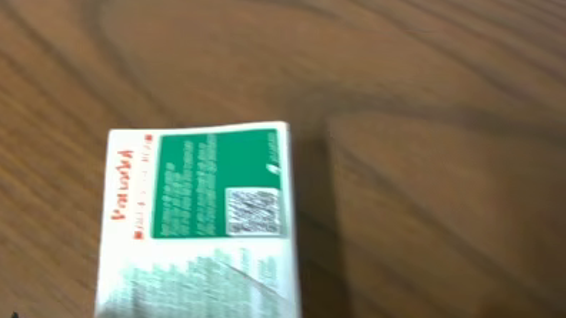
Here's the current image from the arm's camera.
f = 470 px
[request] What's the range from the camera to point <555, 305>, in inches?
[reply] 5.3 inches
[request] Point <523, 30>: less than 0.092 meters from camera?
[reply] no
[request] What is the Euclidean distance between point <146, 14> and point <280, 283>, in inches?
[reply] 5.2 inches
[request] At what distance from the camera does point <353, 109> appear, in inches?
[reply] 6.6 inches
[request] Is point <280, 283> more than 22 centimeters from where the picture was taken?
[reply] no
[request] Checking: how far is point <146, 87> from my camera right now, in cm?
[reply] 17.3 centimeters
